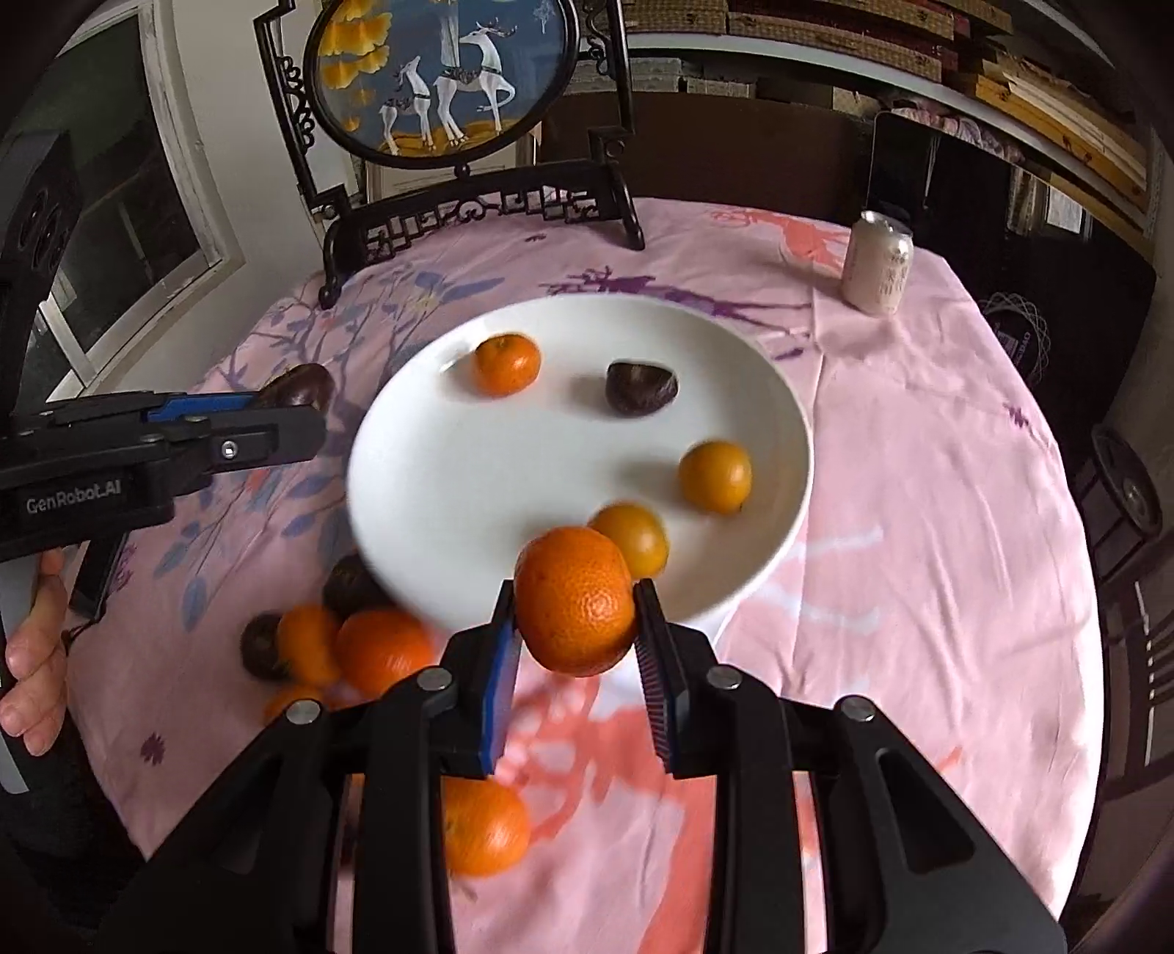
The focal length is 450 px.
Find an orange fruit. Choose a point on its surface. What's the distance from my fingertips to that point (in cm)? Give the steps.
Where the fingertips would meet: pixel (585, 604), depth ~ 12.9 cm
Orange fruit: pixel (572, 581), depth ~ 10.1 cm
Ahead = object depth - fingertip depth = 10.1 - 12.9 = -2.8 cm
Right of the fingertips ~ -0.3 cm
Down from the fingertips ~ -1.3 cm
Total distance = sqrt(ahead**2 + right**2 + down**2) = sqrt((-2.8)**2 + (-0.3)**2 + (-1.3)**2) = 3.1 cm
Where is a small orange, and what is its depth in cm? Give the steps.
Location: (507, 362)
Opposite edges: (473, 375), (539, 353)
Size in pixels = sqrt((539 - 473)**2 + (375 - 353)**2) = 70 px
Actual size ~ 4.4 cm
Depth = focal length * actual size / size in pixels = 450 * 4.4 / 70 = 28.3 cm
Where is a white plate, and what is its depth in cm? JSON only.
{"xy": [454, 478], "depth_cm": 25.5}
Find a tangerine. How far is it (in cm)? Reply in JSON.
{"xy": [307, 630], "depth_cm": 17.1}
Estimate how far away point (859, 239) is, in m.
0.307
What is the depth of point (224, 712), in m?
0.172
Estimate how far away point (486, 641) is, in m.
0.088
